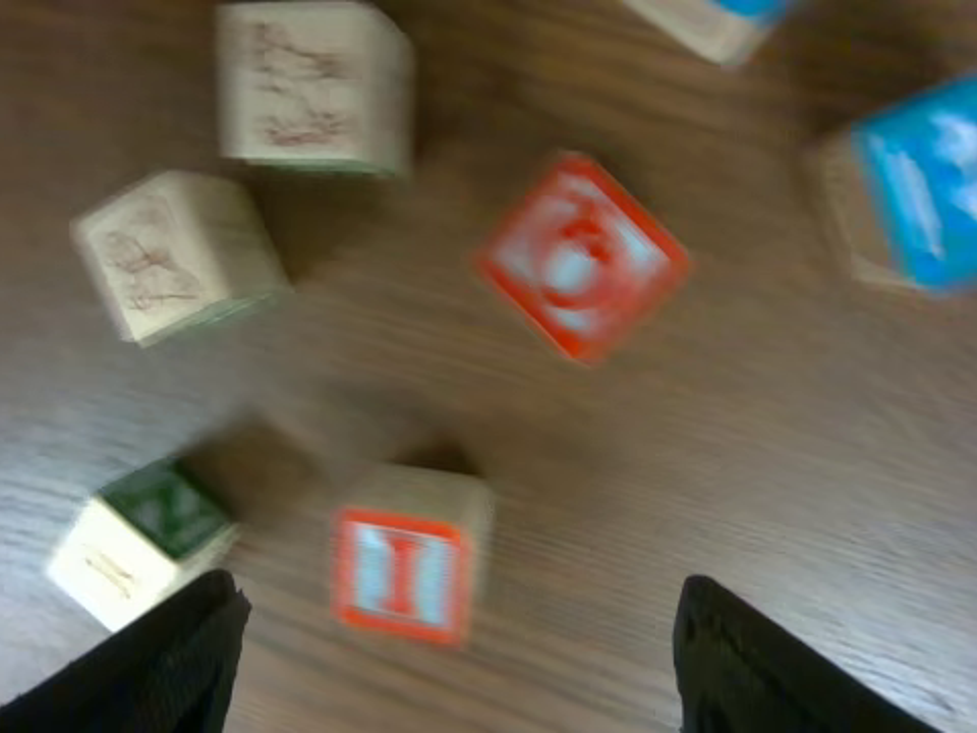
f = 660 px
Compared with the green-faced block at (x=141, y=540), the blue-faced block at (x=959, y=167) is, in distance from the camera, closer.
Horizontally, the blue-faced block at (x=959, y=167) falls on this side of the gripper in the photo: right
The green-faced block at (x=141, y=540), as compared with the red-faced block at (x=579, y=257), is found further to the left in the image.
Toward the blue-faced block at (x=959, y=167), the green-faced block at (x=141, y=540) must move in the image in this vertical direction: up.
